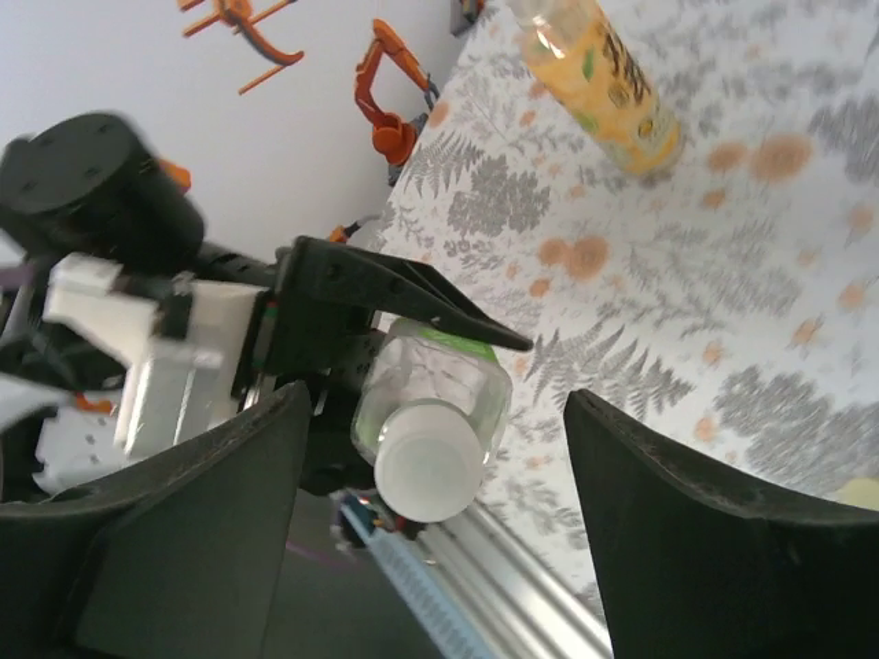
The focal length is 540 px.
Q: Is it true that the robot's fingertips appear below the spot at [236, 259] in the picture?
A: Yes.
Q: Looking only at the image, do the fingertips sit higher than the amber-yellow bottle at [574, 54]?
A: No.
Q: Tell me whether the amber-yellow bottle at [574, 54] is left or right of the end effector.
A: Right.
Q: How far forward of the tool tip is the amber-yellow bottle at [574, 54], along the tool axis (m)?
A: 0.304 m.
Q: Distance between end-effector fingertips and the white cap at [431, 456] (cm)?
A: 2.1 cm.
